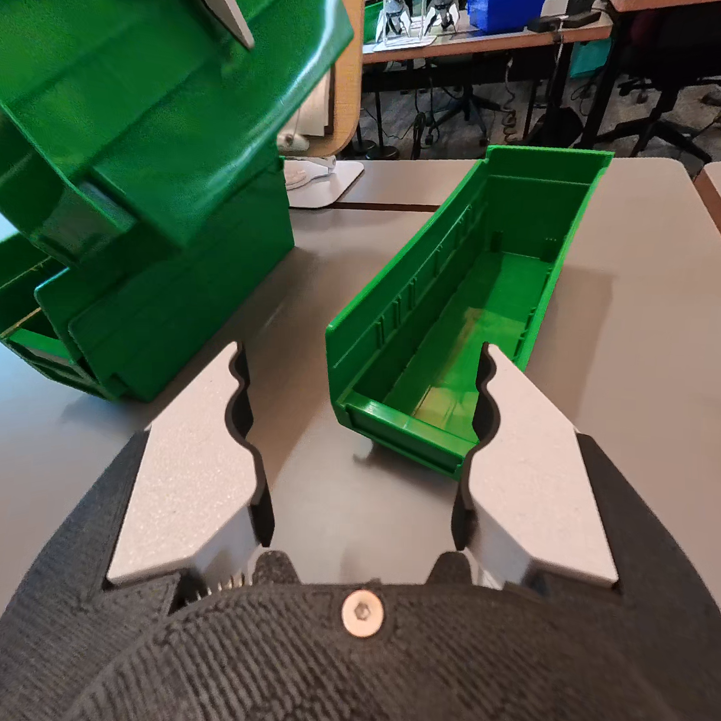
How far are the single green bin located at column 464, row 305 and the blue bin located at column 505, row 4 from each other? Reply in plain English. Roughly 1535 millimetres.
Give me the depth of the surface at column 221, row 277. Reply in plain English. The depth is 348 millimetres.
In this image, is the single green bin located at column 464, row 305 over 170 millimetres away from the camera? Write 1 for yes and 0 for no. 1
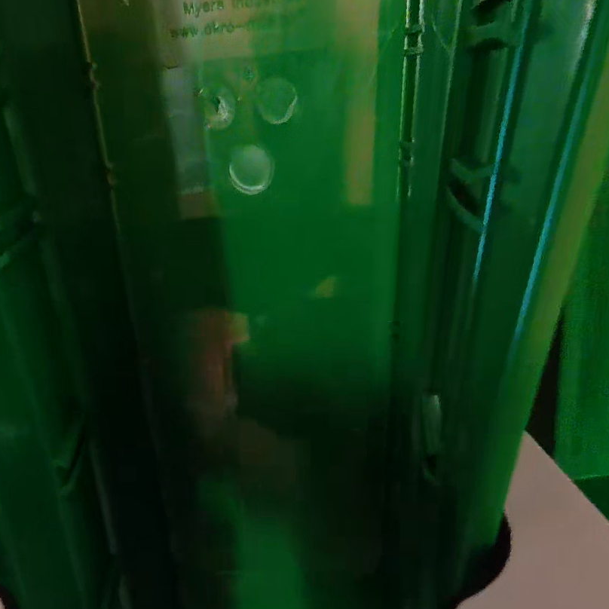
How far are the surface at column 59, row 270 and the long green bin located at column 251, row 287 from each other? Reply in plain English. Roughly 56 millimetres.
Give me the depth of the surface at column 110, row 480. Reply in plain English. The depth is 138 millimetres.
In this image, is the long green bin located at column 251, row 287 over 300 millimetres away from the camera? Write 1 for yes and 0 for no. 0
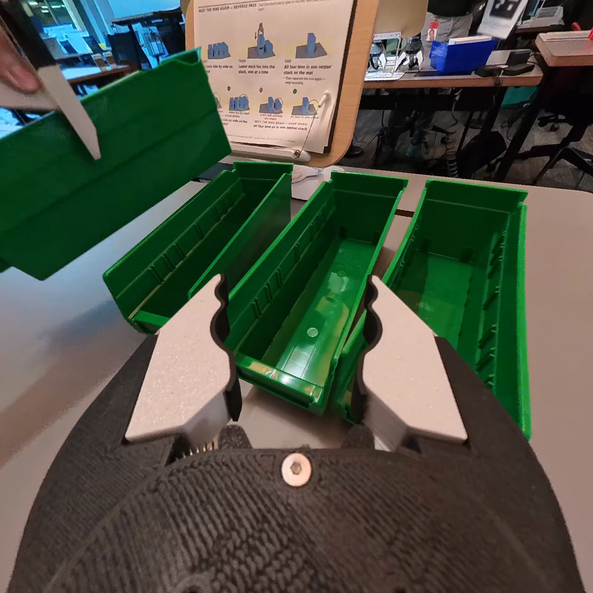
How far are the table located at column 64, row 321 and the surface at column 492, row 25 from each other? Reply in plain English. Roughly 1802 millimetres.
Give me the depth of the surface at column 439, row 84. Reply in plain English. The depth is 1175 millimetres.
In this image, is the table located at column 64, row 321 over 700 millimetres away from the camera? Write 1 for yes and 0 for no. 0
